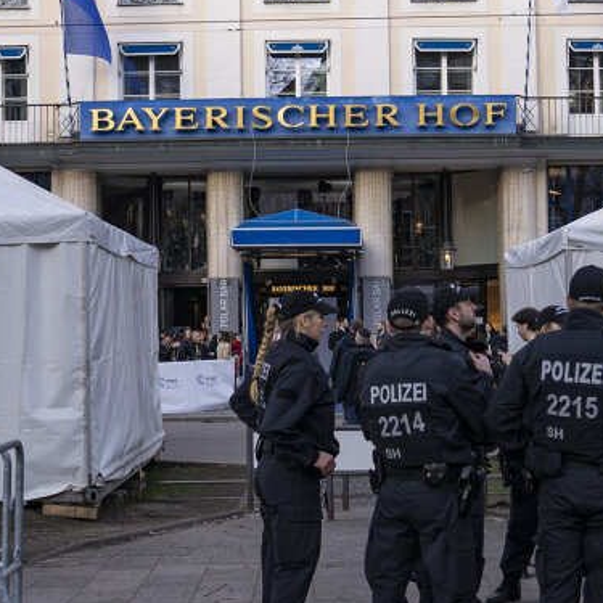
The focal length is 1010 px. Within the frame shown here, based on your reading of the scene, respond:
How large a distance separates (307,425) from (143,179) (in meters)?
23.4

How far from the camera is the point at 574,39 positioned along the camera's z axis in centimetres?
2579

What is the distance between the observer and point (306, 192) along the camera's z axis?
27.4 meters

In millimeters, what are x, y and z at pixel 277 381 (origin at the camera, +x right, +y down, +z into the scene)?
(-120, 404, 5064)

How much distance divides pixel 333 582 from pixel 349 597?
394mm

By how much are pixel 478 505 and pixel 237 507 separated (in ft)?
16.0

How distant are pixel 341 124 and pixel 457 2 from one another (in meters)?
4.55

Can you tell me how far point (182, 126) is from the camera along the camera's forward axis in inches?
988

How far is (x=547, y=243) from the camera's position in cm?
1173

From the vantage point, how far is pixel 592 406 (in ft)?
14.5

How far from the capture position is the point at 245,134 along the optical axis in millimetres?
25086

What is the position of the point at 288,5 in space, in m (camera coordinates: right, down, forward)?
(-0.33, -7.62, 26.01)

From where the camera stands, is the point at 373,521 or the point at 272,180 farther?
the point at 272,180

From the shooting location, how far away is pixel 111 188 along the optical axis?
92.2 feet

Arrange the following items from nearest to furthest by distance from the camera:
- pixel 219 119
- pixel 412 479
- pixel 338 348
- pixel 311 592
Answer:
pixel 412 479
pixel 311 592
pixel 338 348
pixel 219 119

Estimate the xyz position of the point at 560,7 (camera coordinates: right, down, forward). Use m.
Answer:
(5.80, -6.59, 22.41)

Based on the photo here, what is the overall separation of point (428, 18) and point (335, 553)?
20368mm

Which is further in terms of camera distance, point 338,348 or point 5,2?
point 5,2

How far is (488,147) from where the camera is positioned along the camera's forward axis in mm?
25033

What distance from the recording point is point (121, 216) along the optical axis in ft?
92.5

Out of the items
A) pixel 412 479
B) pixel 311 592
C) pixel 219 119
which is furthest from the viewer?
pixel 219 119

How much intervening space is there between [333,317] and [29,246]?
16.8 meters

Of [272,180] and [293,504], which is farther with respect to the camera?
[272,180]
